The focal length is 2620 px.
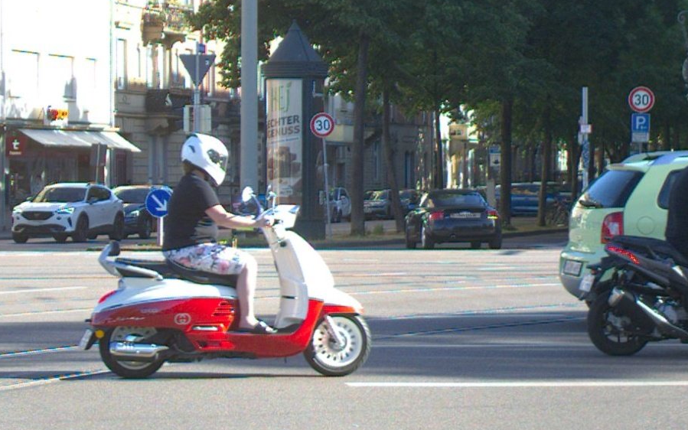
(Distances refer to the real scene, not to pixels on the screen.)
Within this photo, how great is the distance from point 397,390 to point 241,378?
122 centimetres

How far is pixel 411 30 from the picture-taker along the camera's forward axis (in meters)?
68.6

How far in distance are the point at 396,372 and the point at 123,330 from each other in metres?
2.08

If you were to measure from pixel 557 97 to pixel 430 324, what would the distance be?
57347 mm

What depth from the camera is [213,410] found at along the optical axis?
597 inches

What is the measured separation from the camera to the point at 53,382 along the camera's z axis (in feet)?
55.4

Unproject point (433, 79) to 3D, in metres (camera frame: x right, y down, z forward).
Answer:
(2.61, -3.93, 76.53)

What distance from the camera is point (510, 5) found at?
2738 inches

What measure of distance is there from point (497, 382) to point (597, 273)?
220cm

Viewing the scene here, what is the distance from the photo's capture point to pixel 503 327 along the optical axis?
74.0 feet

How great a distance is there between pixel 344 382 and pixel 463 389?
2.86 feet

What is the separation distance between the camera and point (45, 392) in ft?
53.1

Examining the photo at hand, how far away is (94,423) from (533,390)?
11.7 ft

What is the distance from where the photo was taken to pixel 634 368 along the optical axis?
18672 mm

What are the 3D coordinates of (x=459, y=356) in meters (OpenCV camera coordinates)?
(0.84, 1.03, 19.20)

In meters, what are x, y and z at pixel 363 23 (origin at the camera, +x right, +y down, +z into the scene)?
(0.52, -5.12, 70.52)

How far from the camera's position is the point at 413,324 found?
22.9 m

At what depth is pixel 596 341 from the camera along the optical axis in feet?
64.3
